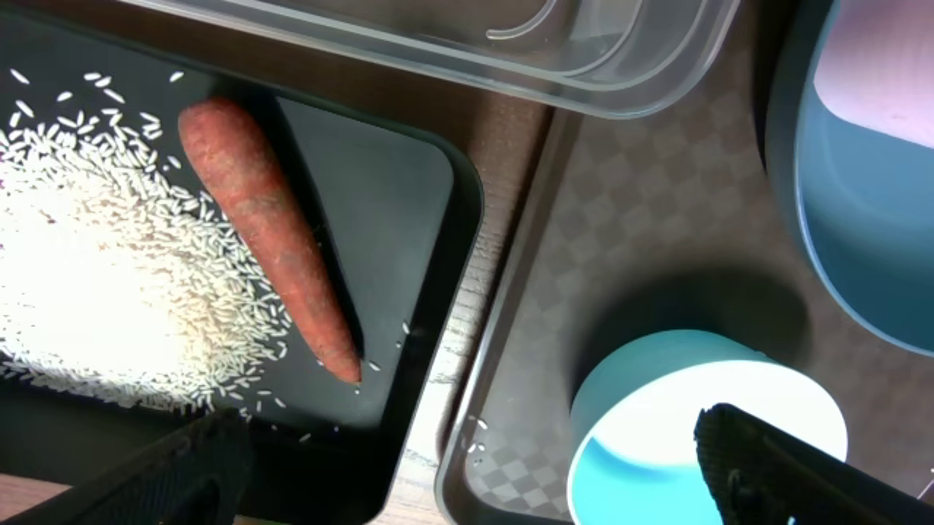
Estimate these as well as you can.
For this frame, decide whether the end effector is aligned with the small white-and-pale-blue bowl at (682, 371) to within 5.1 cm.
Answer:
Nope.
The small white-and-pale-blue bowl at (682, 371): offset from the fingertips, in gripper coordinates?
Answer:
Right 8.2 cm, then down 4.5 cm, then forward 7.4 cm.
